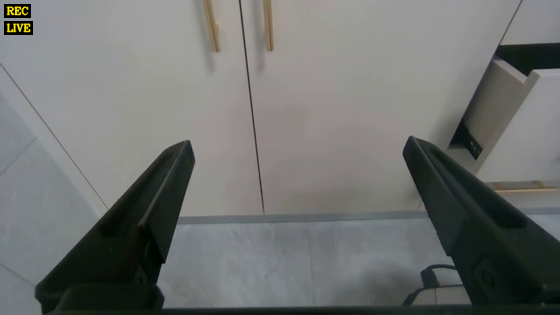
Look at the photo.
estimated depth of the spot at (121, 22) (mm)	400
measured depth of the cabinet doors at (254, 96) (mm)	487
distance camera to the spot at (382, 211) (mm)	717
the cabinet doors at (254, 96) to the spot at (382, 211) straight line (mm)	452
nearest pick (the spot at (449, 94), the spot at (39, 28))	spot at (39, 28)
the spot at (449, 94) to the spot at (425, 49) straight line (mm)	106
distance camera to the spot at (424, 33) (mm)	421
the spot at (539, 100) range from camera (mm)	405
